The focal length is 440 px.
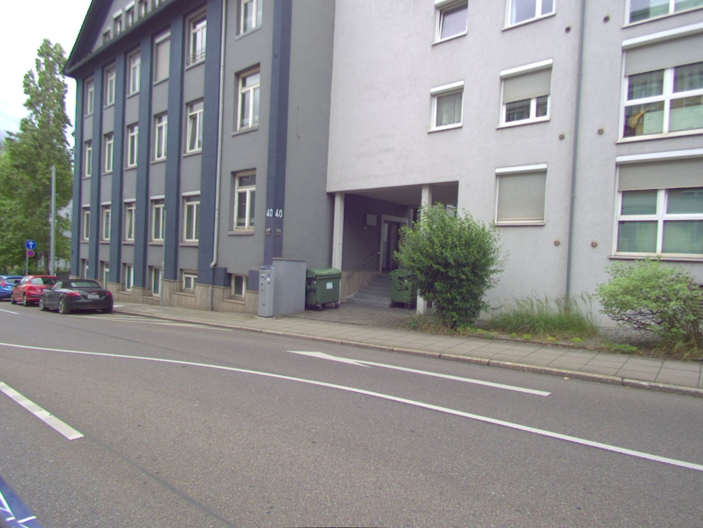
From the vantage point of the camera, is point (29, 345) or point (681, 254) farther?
point (681, 254)

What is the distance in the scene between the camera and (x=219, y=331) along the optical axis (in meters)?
12.3

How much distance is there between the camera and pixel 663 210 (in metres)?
10.4

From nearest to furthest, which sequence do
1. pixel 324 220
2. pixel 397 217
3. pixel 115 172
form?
pixel 324 220, pixel 397 217, pixel 115 172

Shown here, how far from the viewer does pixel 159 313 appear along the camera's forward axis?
16782mm

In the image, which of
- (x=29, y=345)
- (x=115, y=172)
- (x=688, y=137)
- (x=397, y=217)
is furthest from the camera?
(x=115, y=172)

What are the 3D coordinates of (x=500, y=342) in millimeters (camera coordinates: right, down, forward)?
(3180, 1635, 9510)

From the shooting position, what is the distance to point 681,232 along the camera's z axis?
33.7ft

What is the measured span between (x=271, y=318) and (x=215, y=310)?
12.5 ft

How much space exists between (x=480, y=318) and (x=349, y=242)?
8313mm

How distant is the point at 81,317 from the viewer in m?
15.5

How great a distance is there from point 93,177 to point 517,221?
938 inches

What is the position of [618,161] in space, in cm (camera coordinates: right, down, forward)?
(650, -242, 1086)

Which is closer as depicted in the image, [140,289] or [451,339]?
[451,339]

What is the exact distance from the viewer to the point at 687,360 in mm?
7753

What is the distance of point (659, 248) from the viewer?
10435 millimetres

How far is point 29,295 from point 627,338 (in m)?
23.4

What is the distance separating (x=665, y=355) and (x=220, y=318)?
12.2 m

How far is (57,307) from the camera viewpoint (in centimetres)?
1653

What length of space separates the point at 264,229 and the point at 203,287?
4.16 m

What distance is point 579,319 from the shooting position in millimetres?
10035

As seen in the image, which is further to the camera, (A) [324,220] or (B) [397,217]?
(B) [397,217]

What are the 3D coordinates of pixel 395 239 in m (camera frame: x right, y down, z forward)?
(2.14, -1.17, 21.62)
